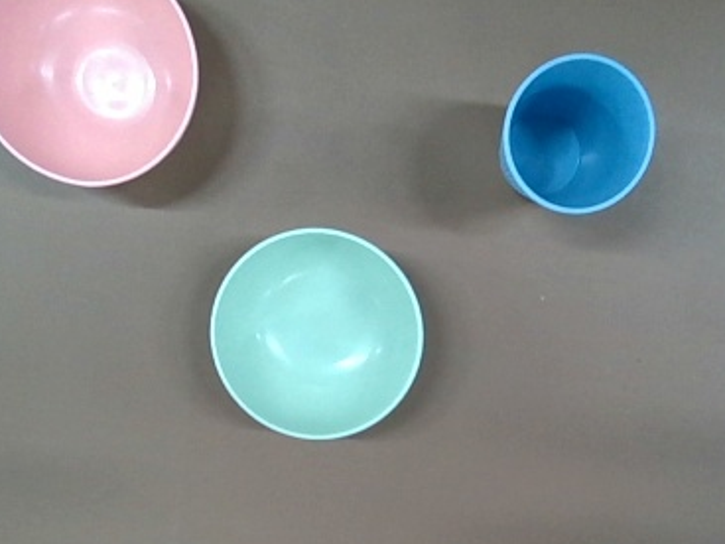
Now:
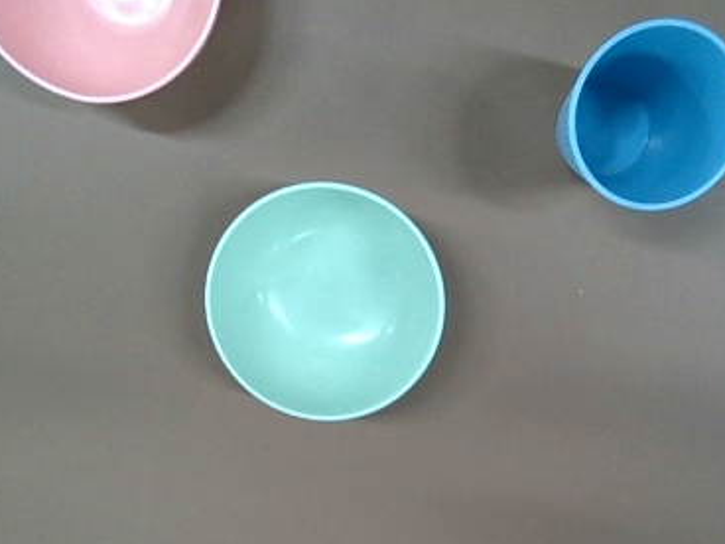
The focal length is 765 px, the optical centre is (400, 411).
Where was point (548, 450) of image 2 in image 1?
[534, 444]
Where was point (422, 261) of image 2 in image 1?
[398, 287]
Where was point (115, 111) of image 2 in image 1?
[114, 193]
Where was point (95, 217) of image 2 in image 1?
[105, 287]
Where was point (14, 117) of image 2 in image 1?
[27, 209]
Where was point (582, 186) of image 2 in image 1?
[527, 204]
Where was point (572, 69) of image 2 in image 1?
[502, 108]
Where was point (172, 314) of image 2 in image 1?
[182, 364]
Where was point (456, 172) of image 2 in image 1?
[417, 208]
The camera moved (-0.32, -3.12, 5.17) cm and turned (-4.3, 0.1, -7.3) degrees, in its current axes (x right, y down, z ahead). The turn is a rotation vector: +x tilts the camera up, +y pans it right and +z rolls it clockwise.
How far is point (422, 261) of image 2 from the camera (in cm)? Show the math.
Match in image 1: (398, 287)
Lens distortion: small
Corrected for the turn = (398, 287) rotated by (4.3, -0.1, 7.3) degrees = (416, 228)
Shift in y = 228 − 261 = -33 px
Pixels from centre = 228 − 411 = -183 px
Depth = (focal length × move down − pixels from centre × move ahead) / shift = (765 × (-3.12) − (-183) × 5.17) / (-33) = (-2386.8 − (-946.11)) / (-33) = -1440.69 / (-33) = 43.7 cm
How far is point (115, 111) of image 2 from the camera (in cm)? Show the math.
Match in image 1: (114, 193)
Lens distortion: small
Corrected for the turn = (114, 193) rotated by (4.3, -0.1, 7.3) degrees = (139, 93)
Shift in x = 139 − 115 = 24 px
Pixels from centre = 139 − 400 = -261 px
Depth = (focal length × move right − pixels from centre × move ahead) / shift = (765 × (-0.32) − (-261) × 5.17) / 24 = (-244.8 − (-1349.37)) / 24 = 1104.57 / 24 = 46.0 cm
